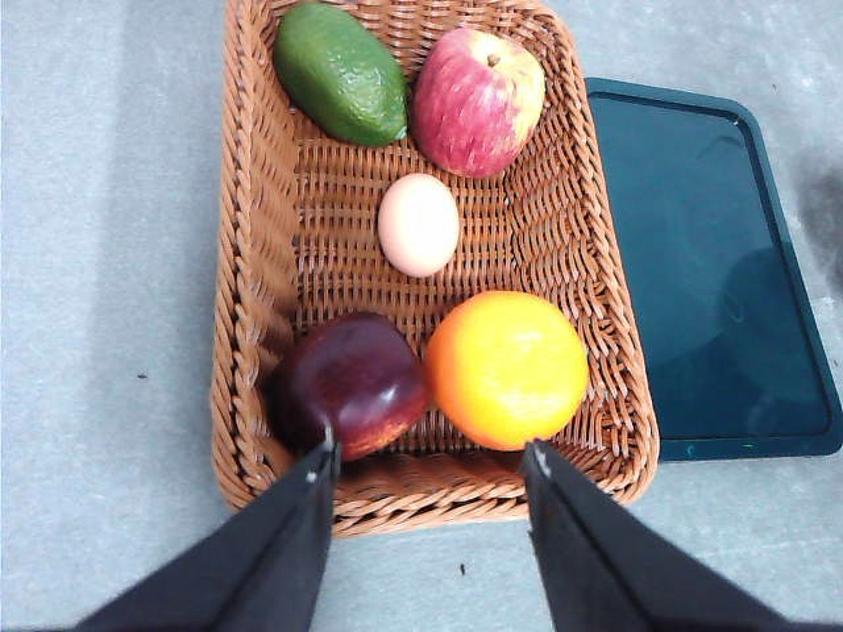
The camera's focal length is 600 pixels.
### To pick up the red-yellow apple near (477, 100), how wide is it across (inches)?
2.7 inches

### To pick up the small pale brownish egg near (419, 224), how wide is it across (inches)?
1.7 inches

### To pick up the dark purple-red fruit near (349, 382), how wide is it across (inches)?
2.6 inches

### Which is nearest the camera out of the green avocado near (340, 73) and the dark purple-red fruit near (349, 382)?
The dark purple-red fruit

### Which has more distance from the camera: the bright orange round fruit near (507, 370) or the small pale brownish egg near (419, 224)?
The small pale brownish egg

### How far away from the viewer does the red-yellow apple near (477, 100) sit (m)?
0.306 metres

